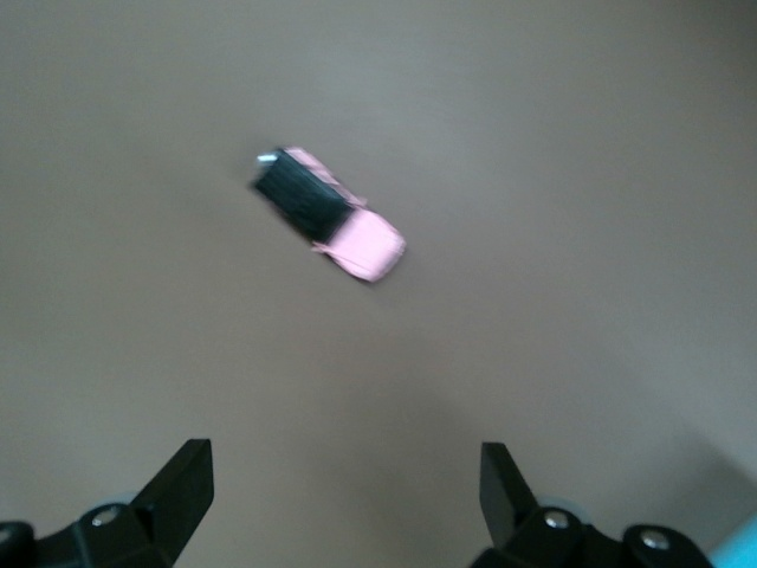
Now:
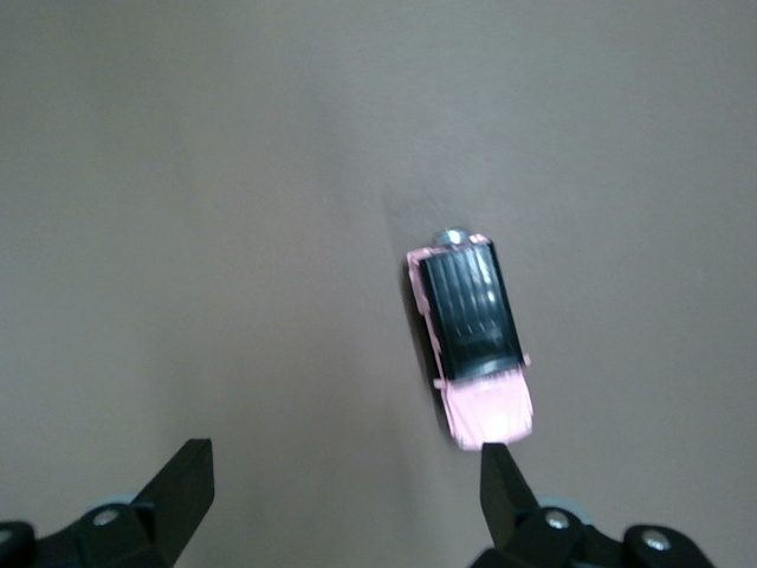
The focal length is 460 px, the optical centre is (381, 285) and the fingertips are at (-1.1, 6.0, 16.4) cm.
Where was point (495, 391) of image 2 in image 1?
[359, 231]
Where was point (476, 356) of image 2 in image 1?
[328, 219]
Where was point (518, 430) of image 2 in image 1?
[391, 245]
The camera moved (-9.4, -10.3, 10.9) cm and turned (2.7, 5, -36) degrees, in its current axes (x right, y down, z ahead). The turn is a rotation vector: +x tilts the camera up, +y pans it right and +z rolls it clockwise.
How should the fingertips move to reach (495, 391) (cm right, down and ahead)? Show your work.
In image 1: (359, 231)
Lens distortion: small
Corrected for the turn = (359, 231) rotated by (-2.7, -5, 36) degrees = (351, 236)
Parallax in y = 236 − 391 = -155 px
Pixels from centre = 236 − 285 = -49 px
Depth = (focal length × move down − pixels from centre × move ahead) / parallax = (460 × (-10.3) − (-49) × 10.9) / (-155) = (-4738 − (-534.1)) / (-155) = -4203.9 / (-155) = 27.1 cm
Right of the camera = (x − centre x) × depth / focal length = (495 − 381) × 27.1 / 460 = 6.7 cm
Down from the camera = (y − centre y) × depth / focal length = (391 − 285) × 27.1 / 460 = 6.2 cm
From the fingertips = (right, down, depth) − fingertips = (6.7, 6.2, 27.1) − (-1.1, 6.0, 16.4) = (7.8, 0.2, 10.7) cm
Between the fingers? no
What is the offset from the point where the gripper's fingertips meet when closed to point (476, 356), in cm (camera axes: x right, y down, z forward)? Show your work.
In image 1: (328, 219)
Lens distortion: small
Corrected for the turn = (328, 219) rotated by (-2.7, -5, 36) degrees = (333, 208)
Parallax in y = 208 − 356 = -148 px
Pixels from centre = 208 − 285 = -77 px
Depth = (focal length × move down − pixels from centre × move ahead) / parallax = (460 × (-10.3) − (-77) × 10.9) / (-148) = (-4738 − (-839.3)) / (-148) = -3898.7 / (-148) = 26.3 cm
Right of the camera = (x − centre x) × depth / focal length = (476 − 381) × 26.3 / 460 = 5.4 cm
Down from the camera = (y − centre y) × depth / focal length = (356 − 285) × 26.3 / 460 = 4.1 cm
From the fingertips = (right, down, depth) − fingertips = (5.4, 4.1, 26.3) − (-1.1, 6.0, 16.4) = (6.5, -1.9, 9.9) cm
Between the fingers? no
